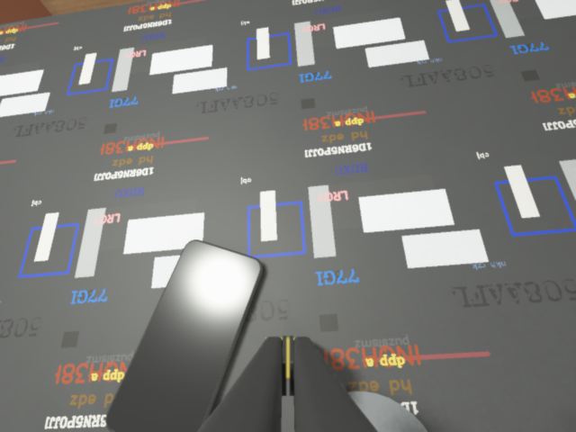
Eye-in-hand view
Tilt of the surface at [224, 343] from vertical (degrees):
90
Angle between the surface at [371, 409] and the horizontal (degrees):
0
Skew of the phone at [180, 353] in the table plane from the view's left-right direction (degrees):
71
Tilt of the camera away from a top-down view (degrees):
24
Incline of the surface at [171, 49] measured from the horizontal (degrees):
0
